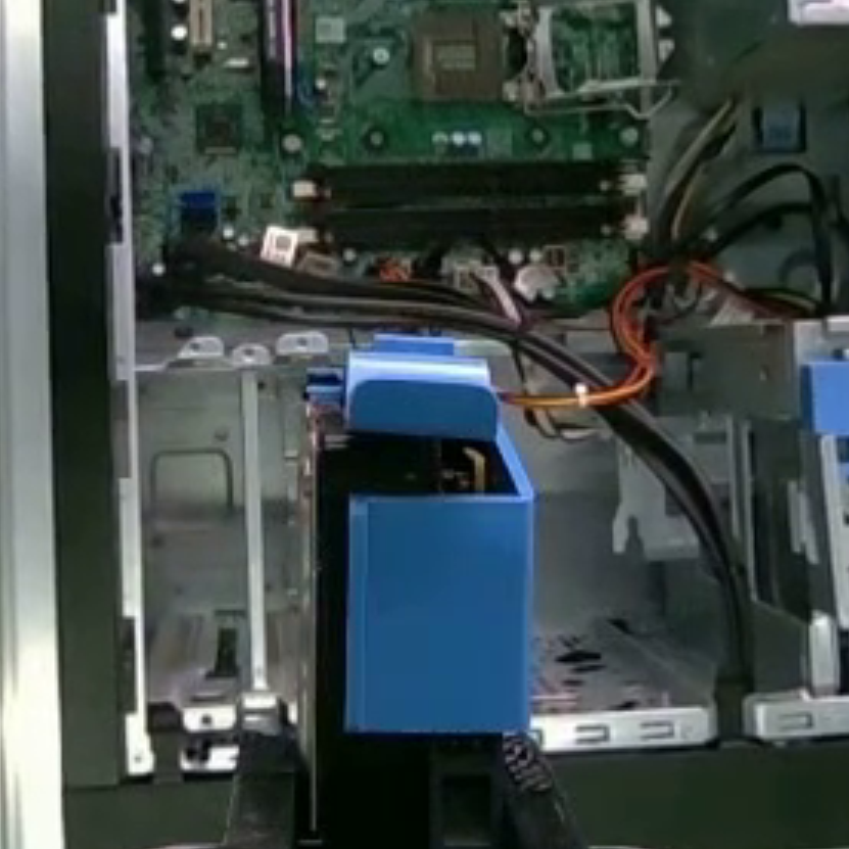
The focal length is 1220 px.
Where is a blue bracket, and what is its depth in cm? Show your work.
Pixel: (442, 565)
Edge pixels: (437, 341), (440, 733)
Size in the image = √((440 - 437)² + (733 - 341)²) = 392 px
True size ≈ 4.2 cm
Distance from the camera = focal length × true size / size in the image = 1220 × 4.2 / 392 = 13.1 cm
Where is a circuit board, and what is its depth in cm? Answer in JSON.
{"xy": [476, 22], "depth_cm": 56.3}
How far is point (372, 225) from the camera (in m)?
0.550
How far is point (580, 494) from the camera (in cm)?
57.2
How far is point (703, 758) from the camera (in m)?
0.398
